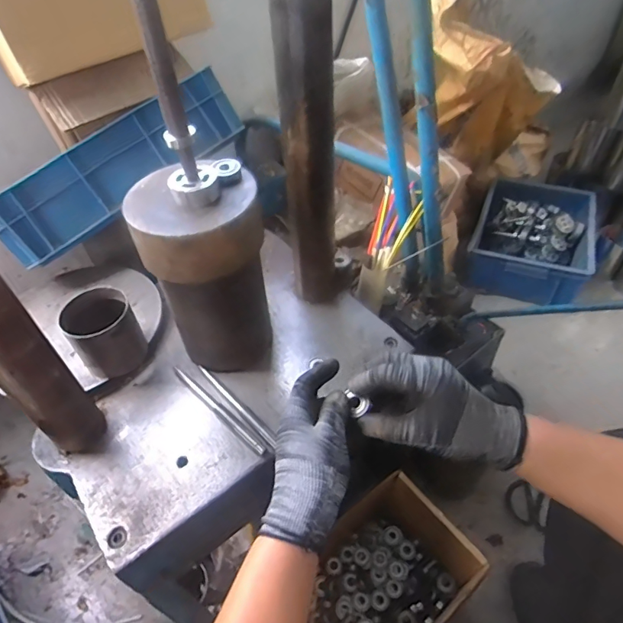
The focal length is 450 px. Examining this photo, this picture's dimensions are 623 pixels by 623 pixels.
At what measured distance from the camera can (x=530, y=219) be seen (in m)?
1.30

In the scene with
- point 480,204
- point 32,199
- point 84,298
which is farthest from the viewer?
point 480,204

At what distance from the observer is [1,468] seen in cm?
98.0

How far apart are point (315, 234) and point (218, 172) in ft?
0.62

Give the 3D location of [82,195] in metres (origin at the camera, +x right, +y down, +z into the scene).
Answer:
(-0.360, -0.183, 0.693)

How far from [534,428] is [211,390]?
1.254 ft

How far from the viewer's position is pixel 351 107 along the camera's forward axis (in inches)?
46.51

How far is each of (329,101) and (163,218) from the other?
0.746ft

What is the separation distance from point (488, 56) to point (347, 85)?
1.064 ft

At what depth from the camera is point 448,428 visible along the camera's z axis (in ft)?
1.38

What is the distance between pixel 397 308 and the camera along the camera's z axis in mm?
815

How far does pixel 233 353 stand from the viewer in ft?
2.04

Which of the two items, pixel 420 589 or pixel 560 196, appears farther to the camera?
pixel 560 196

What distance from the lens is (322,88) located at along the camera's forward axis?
494 mm

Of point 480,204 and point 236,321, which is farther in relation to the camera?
point 480,204

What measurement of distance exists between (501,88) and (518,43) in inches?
37.58

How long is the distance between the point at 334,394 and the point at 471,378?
54.4 centimetres

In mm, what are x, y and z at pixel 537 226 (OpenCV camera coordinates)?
(635, -241, 1302)

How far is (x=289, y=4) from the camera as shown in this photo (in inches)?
16.95

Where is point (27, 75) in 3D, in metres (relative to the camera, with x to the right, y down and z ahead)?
(-0.402, -0.334, 0.616)

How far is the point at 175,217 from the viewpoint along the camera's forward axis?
0.47 m

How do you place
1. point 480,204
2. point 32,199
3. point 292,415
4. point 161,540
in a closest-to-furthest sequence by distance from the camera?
point 292,415, point 161,540, point 32,199, point 480,204
